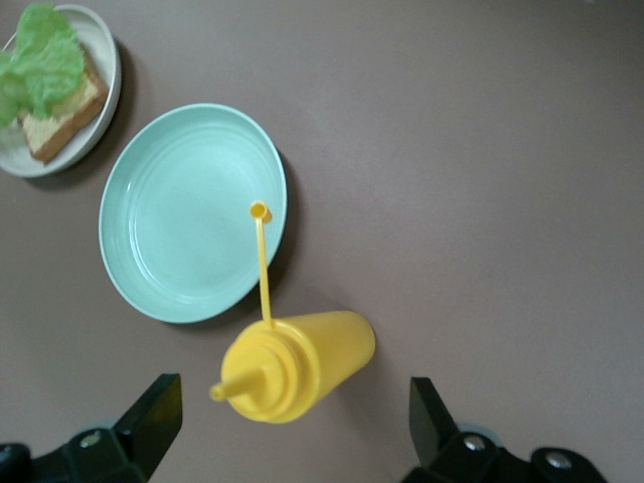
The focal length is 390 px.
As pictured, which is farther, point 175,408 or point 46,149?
point 46,149

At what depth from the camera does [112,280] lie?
35.6 centimetres

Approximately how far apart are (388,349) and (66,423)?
333 mm

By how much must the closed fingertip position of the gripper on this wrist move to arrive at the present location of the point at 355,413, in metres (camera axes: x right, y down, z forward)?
(0.035, 0.071, 0.136)

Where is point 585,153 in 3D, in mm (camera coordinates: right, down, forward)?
(186, -64, 276)

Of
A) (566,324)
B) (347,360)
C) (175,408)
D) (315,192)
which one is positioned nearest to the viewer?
(175,408)

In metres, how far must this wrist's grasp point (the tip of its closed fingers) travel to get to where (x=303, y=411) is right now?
0.025

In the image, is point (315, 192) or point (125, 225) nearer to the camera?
point (315, 192)

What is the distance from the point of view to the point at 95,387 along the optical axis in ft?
1.251

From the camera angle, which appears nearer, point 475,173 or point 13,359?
point 475,173

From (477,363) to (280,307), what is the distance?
16.0cm

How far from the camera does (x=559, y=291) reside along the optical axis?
0.268 m

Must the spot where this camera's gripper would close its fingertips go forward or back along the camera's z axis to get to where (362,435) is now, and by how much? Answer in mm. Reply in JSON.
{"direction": "forward", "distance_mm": 132}

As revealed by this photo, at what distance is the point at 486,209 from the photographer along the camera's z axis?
11.47 inches

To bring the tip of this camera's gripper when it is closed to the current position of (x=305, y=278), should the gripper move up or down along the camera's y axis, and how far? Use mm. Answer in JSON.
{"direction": "up", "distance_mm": 30}

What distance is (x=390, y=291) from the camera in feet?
0.999

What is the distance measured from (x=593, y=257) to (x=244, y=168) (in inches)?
11.20

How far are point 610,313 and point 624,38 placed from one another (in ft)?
0.648

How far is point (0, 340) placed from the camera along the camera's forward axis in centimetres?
43.0

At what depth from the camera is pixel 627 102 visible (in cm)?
27.2

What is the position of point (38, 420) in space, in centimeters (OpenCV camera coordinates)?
(-29.4, 18.2, 39.7)

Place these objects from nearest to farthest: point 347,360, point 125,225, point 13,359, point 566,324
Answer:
point 347,360
point 566,324
point 125,225
point 13,359

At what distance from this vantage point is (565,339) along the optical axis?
263 mm

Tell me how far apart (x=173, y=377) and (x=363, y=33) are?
0.324 m

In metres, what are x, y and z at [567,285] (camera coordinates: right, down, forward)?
(0.168, 0.029, 0.268)

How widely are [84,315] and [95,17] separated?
0.321 meters

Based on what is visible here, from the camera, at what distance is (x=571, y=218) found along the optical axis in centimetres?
27.3
